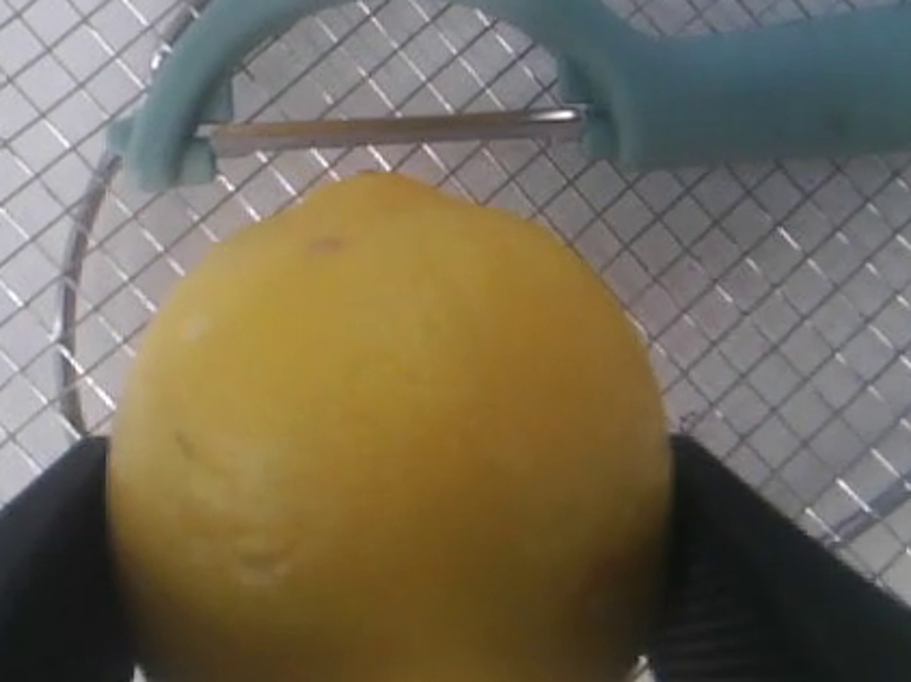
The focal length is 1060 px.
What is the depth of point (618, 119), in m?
0.142
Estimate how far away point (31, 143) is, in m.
0.153
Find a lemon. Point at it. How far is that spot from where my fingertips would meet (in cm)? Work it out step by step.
Where the fingertips would meet: at (387, 511), depth ≈ 12.0 cm
Lemon: at (387, 471), depth ≈ 8.8 cm
Forward = object depth - fingertip depth = 8.8 - 12.0 = -3.2 cm
Right of the fingertips ≈ 0.0 cm
Down from the fingertips ≈ -1.2 cm
Distance = √(forward² + right² + down²) = √((-3.2)² + 0.0² + (-1.2)²) = 3.4 cm
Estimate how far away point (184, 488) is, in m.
0.091
